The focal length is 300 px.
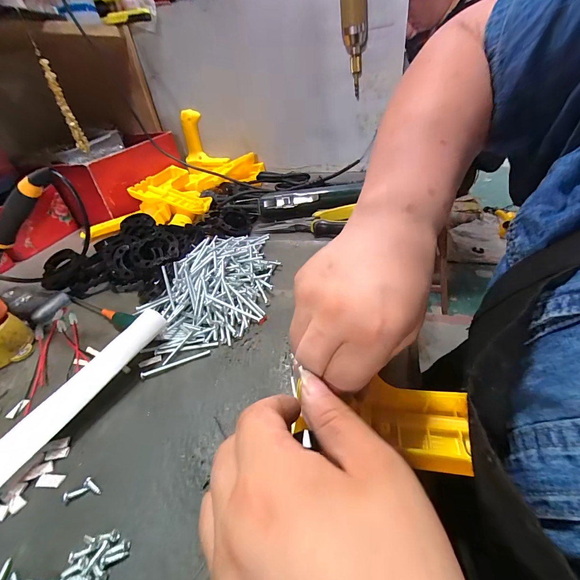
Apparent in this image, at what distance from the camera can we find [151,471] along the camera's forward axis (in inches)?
7.96

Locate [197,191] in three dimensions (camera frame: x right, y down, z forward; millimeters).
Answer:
(-189, -202, 623)

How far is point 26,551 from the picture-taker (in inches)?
6.92

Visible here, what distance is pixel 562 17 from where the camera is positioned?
0.607 feet

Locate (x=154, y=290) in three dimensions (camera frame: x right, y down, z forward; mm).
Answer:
(-154, 0, 345)

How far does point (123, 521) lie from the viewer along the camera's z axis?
180 mm

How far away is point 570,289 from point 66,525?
1.009ft

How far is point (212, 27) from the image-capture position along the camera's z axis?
2.129 feet

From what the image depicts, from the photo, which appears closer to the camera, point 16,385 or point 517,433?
point 517,433

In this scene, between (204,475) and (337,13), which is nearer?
(204,475)

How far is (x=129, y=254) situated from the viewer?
1.255 feet

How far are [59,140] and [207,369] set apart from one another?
2.365 ft

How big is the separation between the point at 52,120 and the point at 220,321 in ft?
2.23

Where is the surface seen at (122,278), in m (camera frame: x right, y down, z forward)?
(-0.211, -0.015, 0.384)

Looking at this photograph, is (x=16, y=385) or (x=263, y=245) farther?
(x=263, y=245)

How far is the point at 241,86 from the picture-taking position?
723 millimetres

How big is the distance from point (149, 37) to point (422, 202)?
735 mm

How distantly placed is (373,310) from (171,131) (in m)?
0.76

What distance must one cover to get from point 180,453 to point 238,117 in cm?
83.1

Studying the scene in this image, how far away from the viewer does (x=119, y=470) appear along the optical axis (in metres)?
0.21

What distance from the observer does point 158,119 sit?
27.93 inches

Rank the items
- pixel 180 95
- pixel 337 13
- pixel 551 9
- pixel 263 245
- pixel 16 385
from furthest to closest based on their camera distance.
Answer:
pixel 180 95
pixel 337 13
pixel 263 245
pixel 16 385
pixel 551 9

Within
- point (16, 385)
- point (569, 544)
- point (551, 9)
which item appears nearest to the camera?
point (569, 544)
